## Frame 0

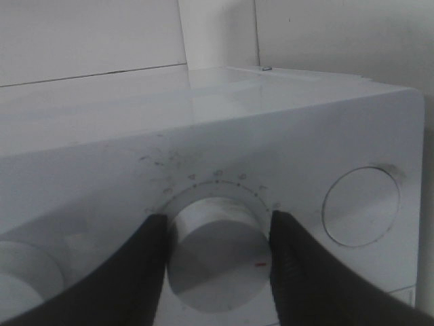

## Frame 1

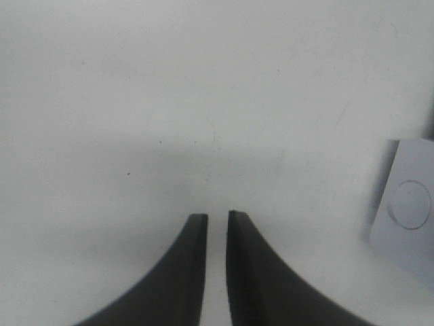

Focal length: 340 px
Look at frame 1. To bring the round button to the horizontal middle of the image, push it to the left.
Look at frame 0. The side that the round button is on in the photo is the right.
